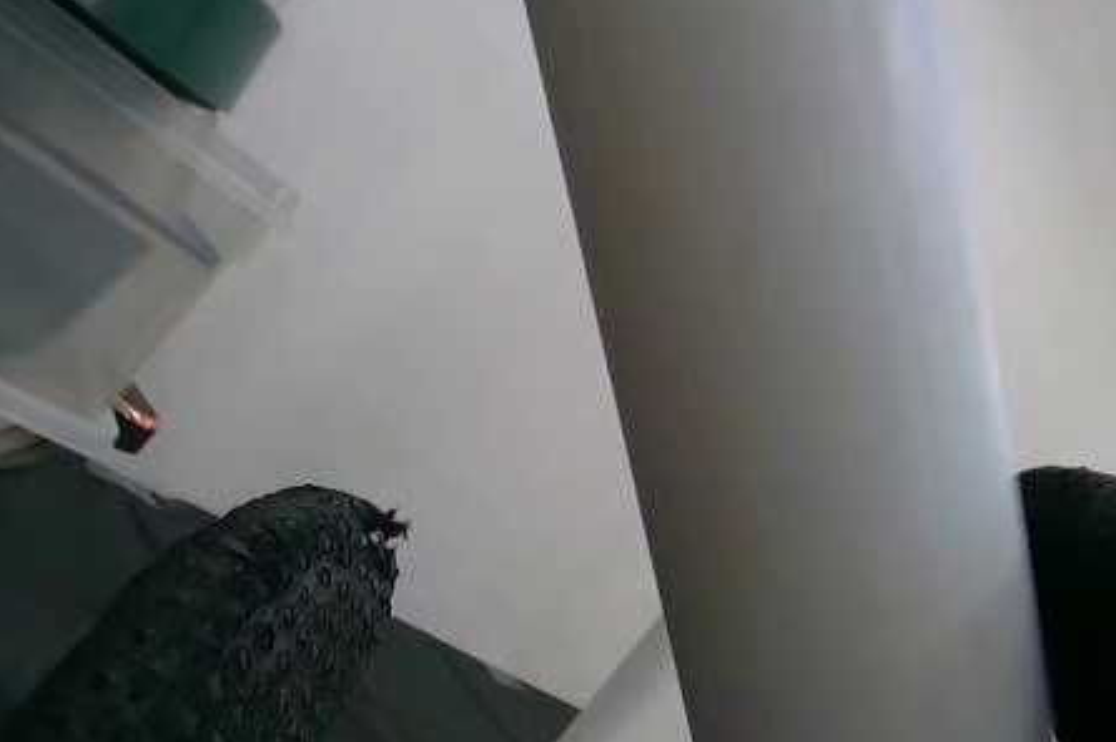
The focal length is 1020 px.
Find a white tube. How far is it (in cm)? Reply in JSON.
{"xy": [733, 26], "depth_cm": 8.0}
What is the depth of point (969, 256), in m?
0.088
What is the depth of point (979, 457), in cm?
8.6
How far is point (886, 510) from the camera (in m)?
0.082
